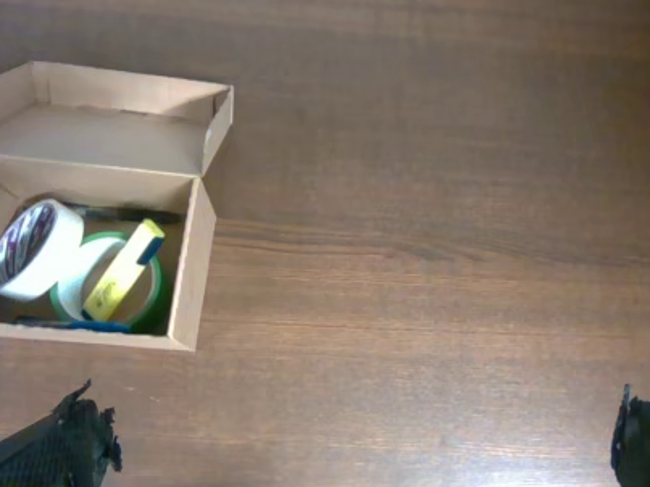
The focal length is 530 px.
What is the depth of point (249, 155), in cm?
54.9
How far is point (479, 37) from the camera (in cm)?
63.9
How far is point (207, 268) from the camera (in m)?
0.507
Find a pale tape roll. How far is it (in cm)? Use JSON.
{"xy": [37, 245], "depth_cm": 41.6}
